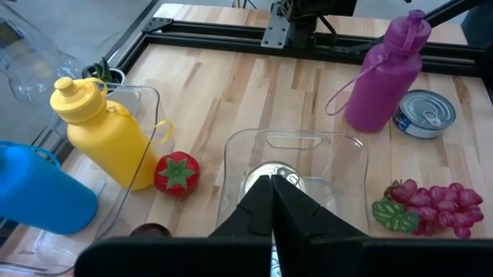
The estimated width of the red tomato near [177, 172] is 0.06 m.
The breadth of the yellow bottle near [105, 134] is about 0.07 m.
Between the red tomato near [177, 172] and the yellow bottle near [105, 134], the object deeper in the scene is the red tomato.
